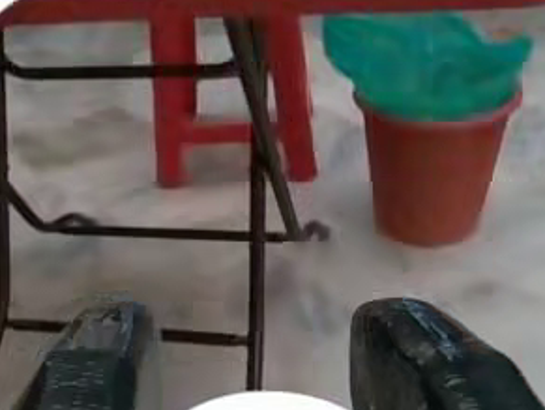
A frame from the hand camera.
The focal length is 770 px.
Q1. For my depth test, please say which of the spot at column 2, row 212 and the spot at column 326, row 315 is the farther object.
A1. The spot at column 326, row 315 is deeper.

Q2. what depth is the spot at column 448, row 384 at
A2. Roughly 0.07 m from the viewpoint.

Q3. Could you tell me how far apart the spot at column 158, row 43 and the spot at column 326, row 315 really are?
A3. 0.52 m

